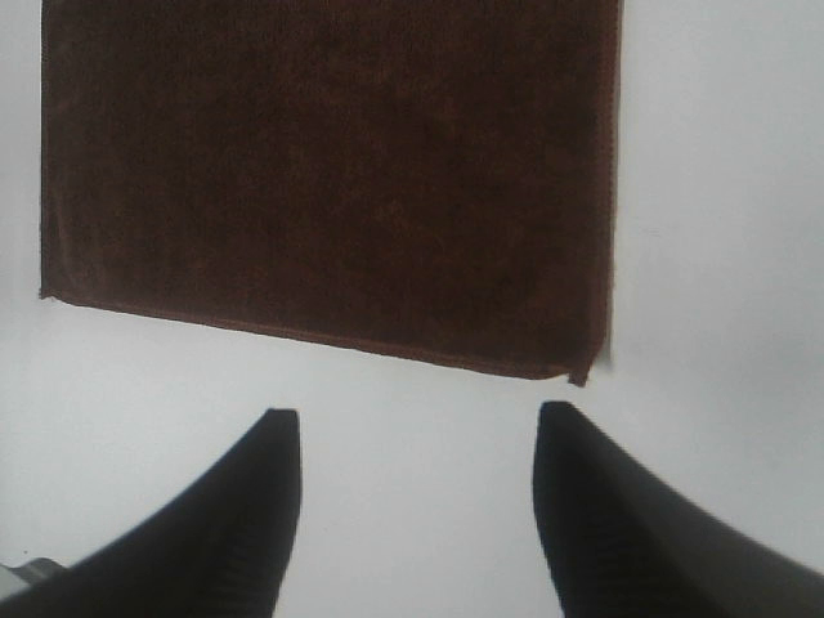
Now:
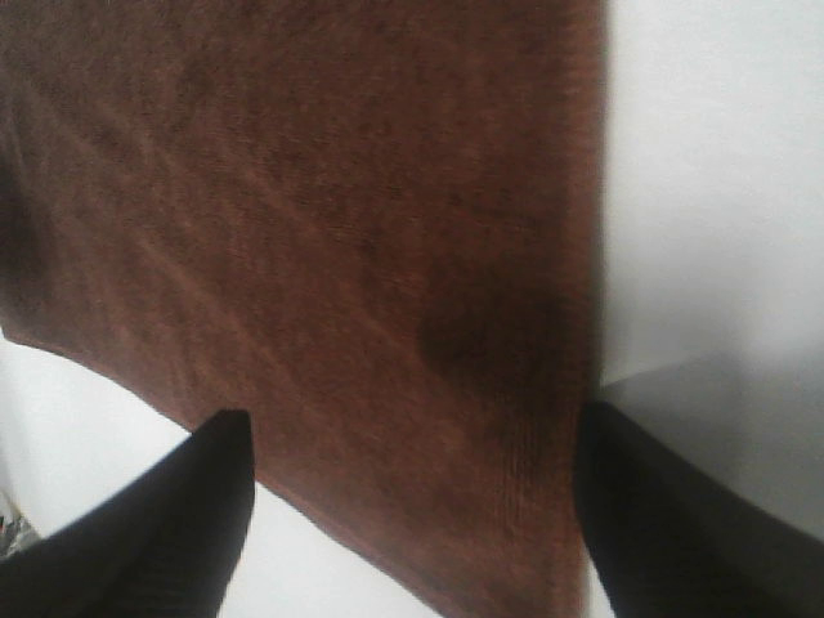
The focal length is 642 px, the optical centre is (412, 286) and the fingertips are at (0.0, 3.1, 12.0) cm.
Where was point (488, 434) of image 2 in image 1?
[543, 223]
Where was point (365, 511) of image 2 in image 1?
[436, 326]
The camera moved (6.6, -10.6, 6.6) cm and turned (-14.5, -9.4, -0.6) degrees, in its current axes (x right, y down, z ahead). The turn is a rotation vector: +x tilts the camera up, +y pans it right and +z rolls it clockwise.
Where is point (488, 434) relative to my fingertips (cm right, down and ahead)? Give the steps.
In image 1: (543, 223)
Lens distortion: small
Without the rotation = (543, 223) rotated by (14.5, 9.4, 0.6) degrees = (672, 45)
Shift in y = 45 - 434 = -389 px
Pixels from centre = 45 - 286 = -241 px
Depth = (focal length × move down - pixels from centre × move ahead) / shift = (642 × (-10.6) - (-241) × 6.6) / (-389) = (-6805.2 - (-1590.6)) / (-389) = -5214.6 / (-389) = 13.4 cm
Right of the camera = (x - centre x) × depth / focal length = (488 - 412) × 13.4 / 642 = 1.6 cm
Down from the camera = (y - centre y) × depth / focal length = (434 - 286) × 13.4 / 642 = 3.1 cm
From the fingertips = (right, down, depth) - fingertips = (1.6, 3.1, 13.4) - (0.0, 3.1, 12.0) = (1.6, 0.0, 1.4) cm
Between the fingers? maybe
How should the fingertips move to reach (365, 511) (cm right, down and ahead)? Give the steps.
In image 1: (436, 326)
Lens distortion: small
Without the rotation = (436, 326) rotated by (14.5, 9.4, 0.6) degrees = (545, 162)
Shift in y = 162 - 511 = -349 px
Pixels from centre = 162 - 286 = -124 px
Depth = (focal length × move down - pixels from centre × move ahead) / shift = (642 × (-10.6) - (-124) × 6.6) / (-349) = (-6805.2 - (-818.4)) / (-349) = -5986.8 / (-349) = 17.2 cm
Right of the camera = (x - centre x) × depth / focal length = (365 - 412) × 17.2 / 642 = -1.3 cm
Down from the camera = (y - centre y) × depth / focal length = (511 - 286) × 17.2 / 642 = 6.0 cm
From the fingertips = (right, down, depth) - fingertips = (-1.3, 6.0, 17.2) - (0.0, 3.1, 12.0) = (-1.3, 2.9, 5.2) cm
Between the fingers? no
